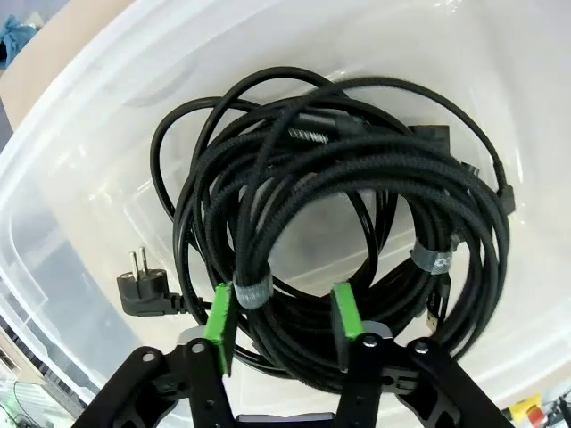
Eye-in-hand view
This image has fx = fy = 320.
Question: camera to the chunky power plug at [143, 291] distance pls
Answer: 7.8 in

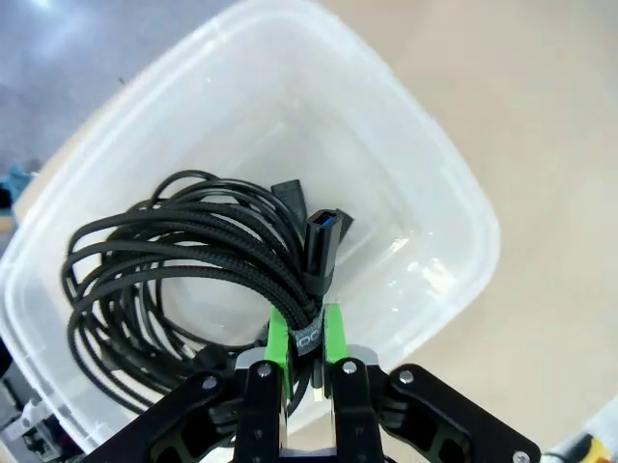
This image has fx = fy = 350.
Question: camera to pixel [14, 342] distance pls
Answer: 7.9 in

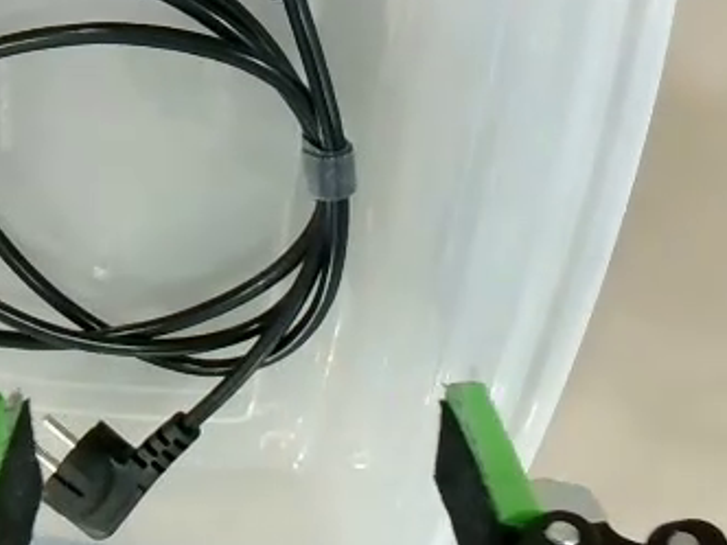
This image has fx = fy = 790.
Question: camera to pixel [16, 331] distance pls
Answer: 10.0 in

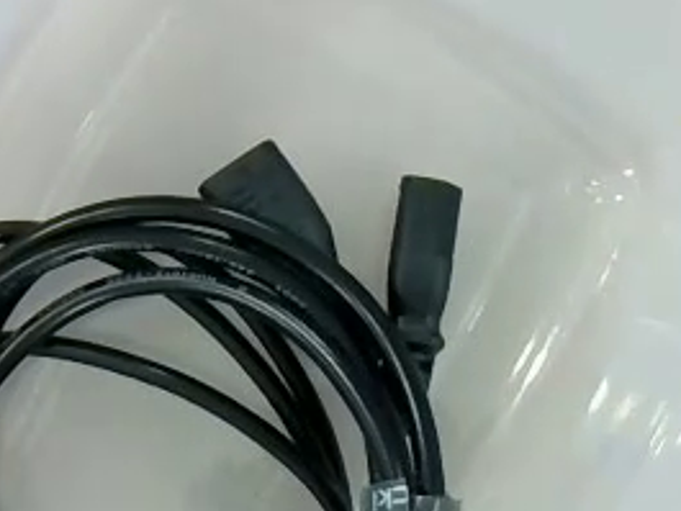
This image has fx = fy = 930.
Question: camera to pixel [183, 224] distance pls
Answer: 8.7 in

